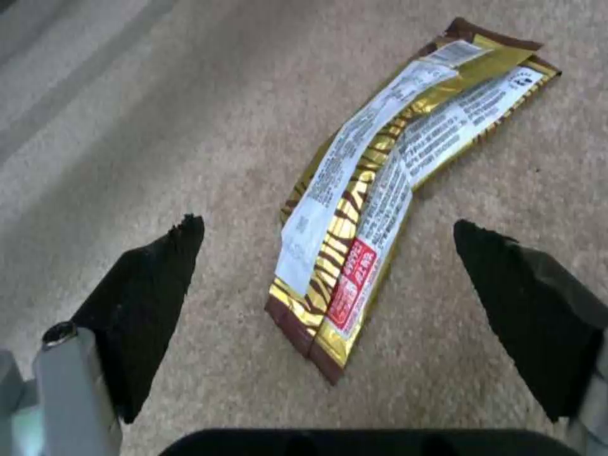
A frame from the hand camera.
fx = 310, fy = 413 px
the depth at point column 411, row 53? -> 220 mm
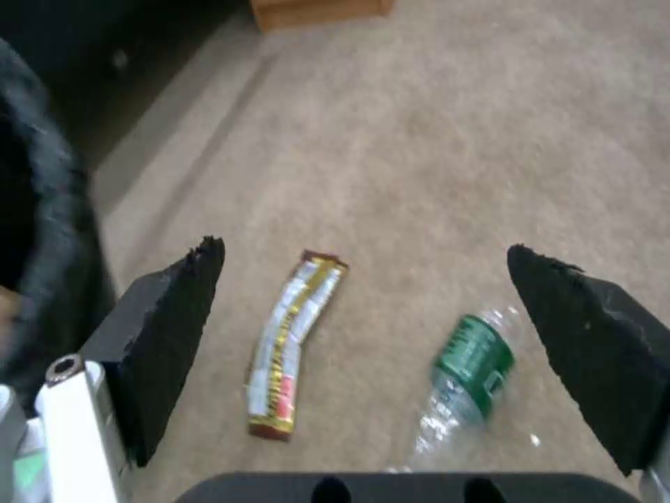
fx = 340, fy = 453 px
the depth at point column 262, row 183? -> 621 mm
